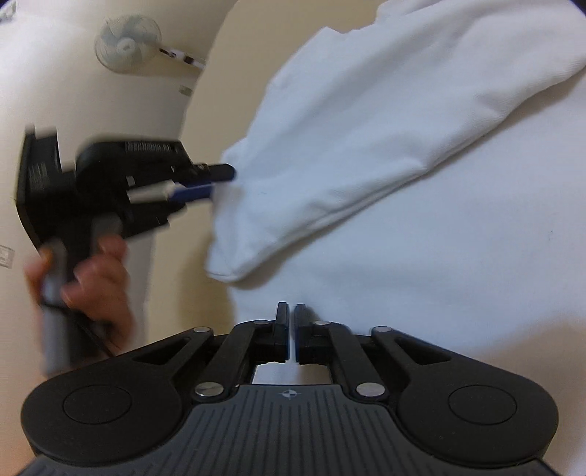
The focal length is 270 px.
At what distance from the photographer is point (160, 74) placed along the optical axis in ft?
4.69

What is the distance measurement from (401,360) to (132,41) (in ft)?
6.00

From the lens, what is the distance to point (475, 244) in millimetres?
101

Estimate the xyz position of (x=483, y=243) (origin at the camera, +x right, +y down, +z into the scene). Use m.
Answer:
(0.086, -0.003, 0.098)

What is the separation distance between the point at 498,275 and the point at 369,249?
0.07 metres

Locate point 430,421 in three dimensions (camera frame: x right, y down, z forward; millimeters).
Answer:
(30, 36, 44)

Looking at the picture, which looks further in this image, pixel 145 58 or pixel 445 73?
pixel 145 58

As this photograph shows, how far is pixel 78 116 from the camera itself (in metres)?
1.03

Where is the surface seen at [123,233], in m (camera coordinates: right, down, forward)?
(-0.136, -0.015, 0.196)

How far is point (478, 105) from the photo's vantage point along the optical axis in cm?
9.8

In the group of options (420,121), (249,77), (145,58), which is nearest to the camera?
(420,121)

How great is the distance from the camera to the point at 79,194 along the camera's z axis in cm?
15.4

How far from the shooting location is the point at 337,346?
0.266 ft

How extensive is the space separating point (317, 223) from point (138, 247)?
1.29 meters

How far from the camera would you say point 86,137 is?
3.512 feet

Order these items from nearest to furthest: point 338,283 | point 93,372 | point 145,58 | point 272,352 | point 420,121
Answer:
1. point 93,372
2. point 272,352
3. point 420,121
4. point 338,283
5. point 145,58

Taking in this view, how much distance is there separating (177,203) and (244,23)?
31.28 inches

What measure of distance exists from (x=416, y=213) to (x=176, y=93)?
6.312 feet

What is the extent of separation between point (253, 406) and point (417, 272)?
97 mm

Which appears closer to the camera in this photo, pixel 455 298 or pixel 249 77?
pixel 455 298

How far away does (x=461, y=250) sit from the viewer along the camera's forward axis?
0.344ft

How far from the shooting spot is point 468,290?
0.10 meters
